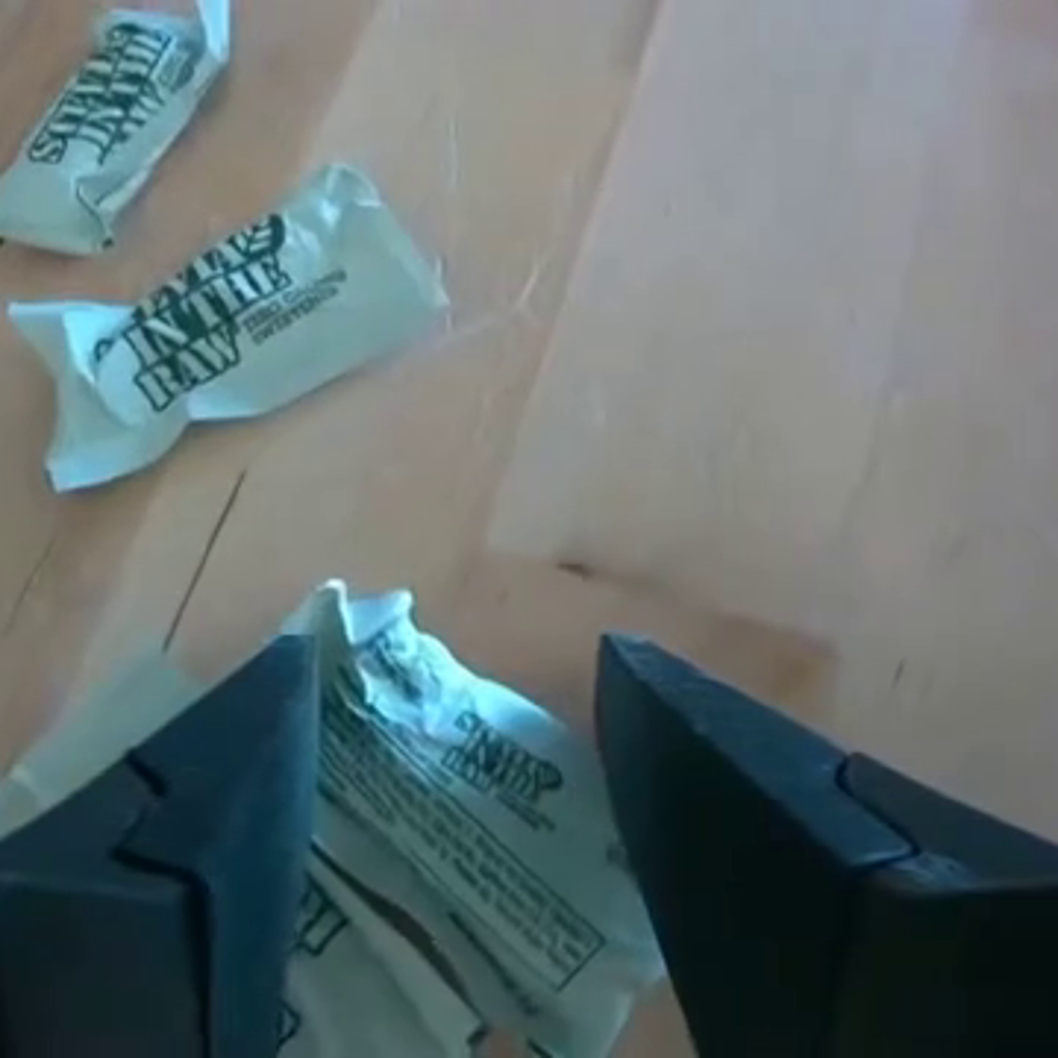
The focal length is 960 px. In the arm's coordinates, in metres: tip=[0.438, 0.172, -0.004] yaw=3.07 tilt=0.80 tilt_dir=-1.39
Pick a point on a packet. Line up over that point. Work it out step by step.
Packet: at (439, 792)
Where the gripper would land: (480, 685)
Offset right in the picture ≈ -0.004 m
Offset up in the picture ≈ -0.012 m
Picture right, in the arm's axes = (cos(yaw), sin(yaw)) = (cos(3.07), sin(3.07)) = (-0.997, 0.072)
Picture up, in the arm's axes = (-sin(yaw), cos(yaw)) = (-0.072, -0.997)
Move = offset right · picture right + offset up · picture up = -0.004 · (-0.997, 0.072) + (-0.012) · (-0.072, -0.997) = (0.005, 0.012) m
Goal = tip + move = (0.438, 0.172) + (0.005, 0.012) = (0.443, 0.184) m
Length of the move = √(0.005² + 0.012²) = 0.013 m
Lined up before moving (within 0.02 m)? 0.013 < 0.02, so yes
